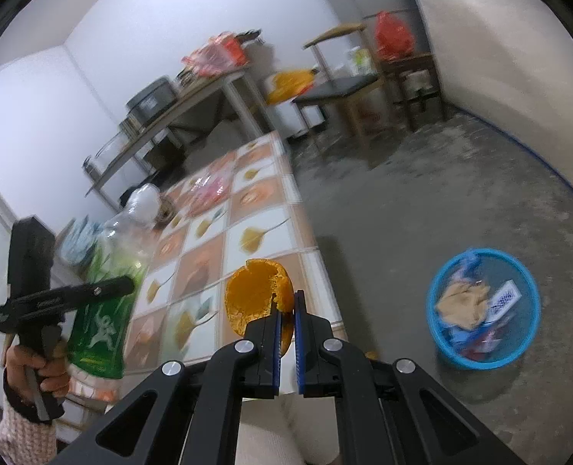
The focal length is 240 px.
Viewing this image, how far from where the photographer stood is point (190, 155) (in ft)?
4.717

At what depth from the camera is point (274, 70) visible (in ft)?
6.045

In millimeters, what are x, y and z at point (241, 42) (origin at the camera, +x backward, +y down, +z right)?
(-1510, -1632, -378)

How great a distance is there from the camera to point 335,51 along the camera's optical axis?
1668 millimetres

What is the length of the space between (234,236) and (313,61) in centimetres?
217.0

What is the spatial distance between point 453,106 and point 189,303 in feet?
5.991

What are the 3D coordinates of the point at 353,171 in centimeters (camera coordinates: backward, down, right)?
(-115.3, -31.3, 34.4)

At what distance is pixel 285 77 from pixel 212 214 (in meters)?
1.943

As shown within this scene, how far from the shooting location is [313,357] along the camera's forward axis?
0.073m

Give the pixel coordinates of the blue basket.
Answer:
[519,346]

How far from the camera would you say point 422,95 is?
47.82 inches

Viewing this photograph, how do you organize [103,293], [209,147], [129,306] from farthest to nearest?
[209,147] → [129,306] → [103,293]

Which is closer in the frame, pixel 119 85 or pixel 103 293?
pixel 103 293

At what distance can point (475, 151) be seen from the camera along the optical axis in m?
0.831

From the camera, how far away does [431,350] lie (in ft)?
1.527

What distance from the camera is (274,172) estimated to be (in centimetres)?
41.6

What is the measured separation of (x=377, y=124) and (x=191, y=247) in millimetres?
1405

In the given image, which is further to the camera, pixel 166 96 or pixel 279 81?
pixel 279 81
